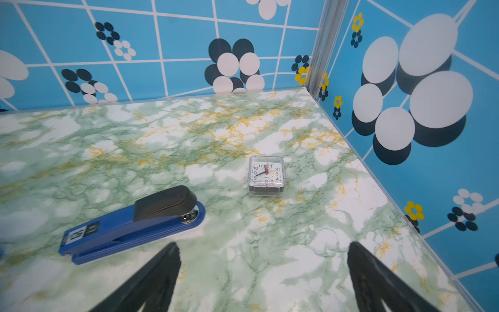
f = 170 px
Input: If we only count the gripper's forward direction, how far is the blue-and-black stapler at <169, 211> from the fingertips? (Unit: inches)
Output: 3.7 in
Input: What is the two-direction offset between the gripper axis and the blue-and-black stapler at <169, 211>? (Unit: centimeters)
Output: 10.5 cm to the left, 6.7 cm down
